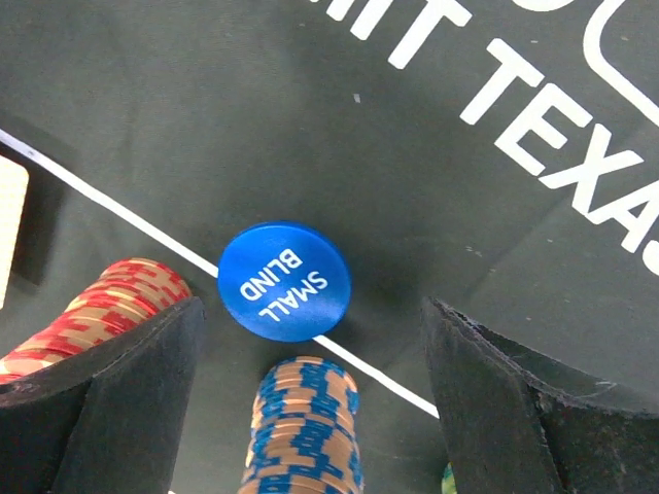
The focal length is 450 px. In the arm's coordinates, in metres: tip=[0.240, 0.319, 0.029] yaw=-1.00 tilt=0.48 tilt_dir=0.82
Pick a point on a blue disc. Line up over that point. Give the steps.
Blue disc: pixel (284, 273)
Going straight down, the gripper lands at: (313, 309)
Offset right in the picture ~ -0.010 m
Offset up in the picture ~ 0.015 m
Picture right, in the arm's axes = (cos(yaw), sin(yaw)) = (cos(-1.00), sin(-1.00)) = (0.540, -0.841)
Picture up, in the arm's axes = (-sin(yaw), cos(yaw)) = (0.841, 0.540)
Move = offset right * picture right + offset up * picture up = -0.010 * (0.540, -0.841) + 0.015 * (0.841, 0.540) = (0.007, 0.017) m
Goal = tip + move = (0.240, 0.319) + (0.007, 0.017) = (0.247, 0.336) m
Distance to move = sqrt(0.007**2 + 0.017**2) = 0.018 m
Lined up before the move (within 0.02 m)? 0.018 < 0.02, so yes
